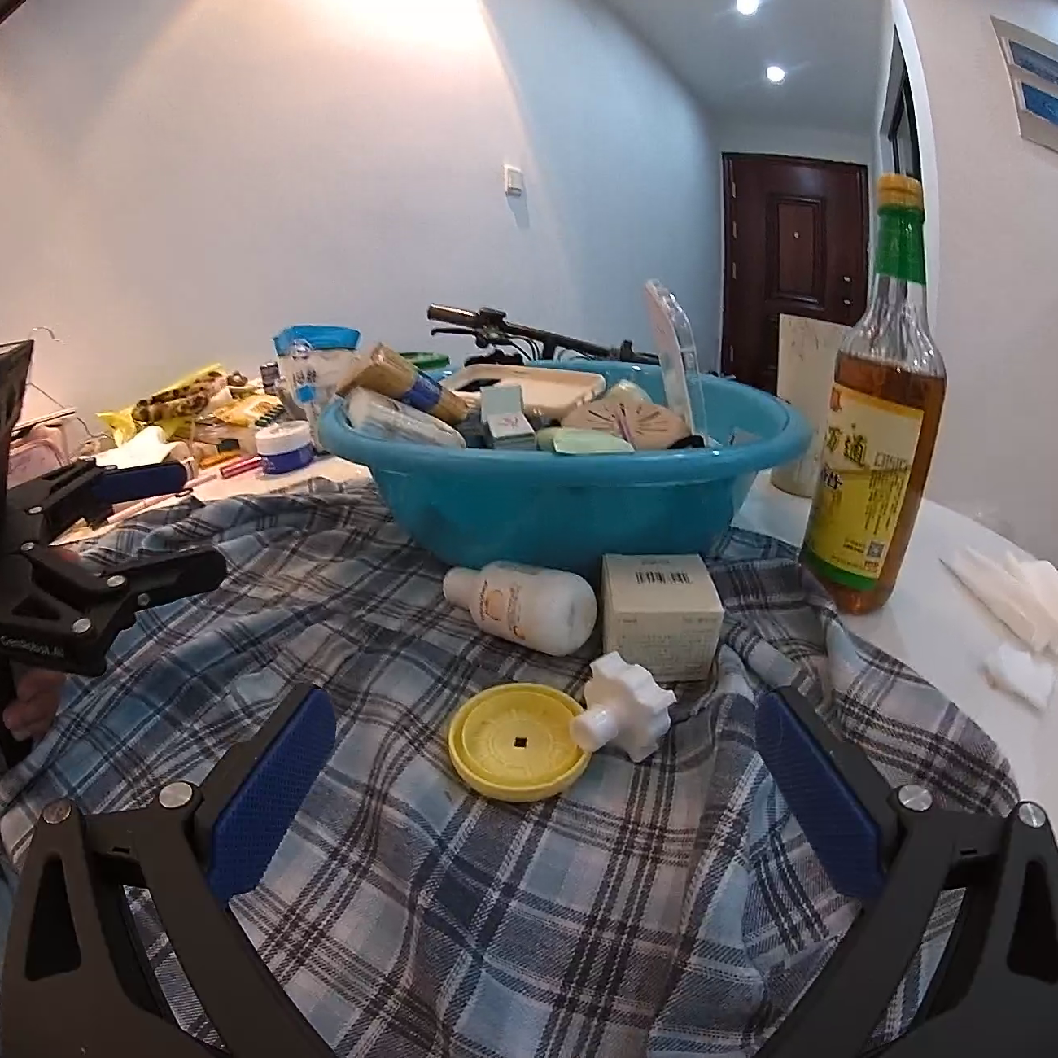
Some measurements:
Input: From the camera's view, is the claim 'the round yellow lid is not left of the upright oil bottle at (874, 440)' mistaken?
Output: yes
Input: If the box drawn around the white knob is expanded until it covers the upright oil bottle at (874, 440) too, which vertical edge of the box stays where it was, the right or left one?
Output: left
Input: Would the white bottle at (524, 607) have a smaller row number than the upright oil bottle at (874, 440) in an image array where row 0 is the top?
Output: no
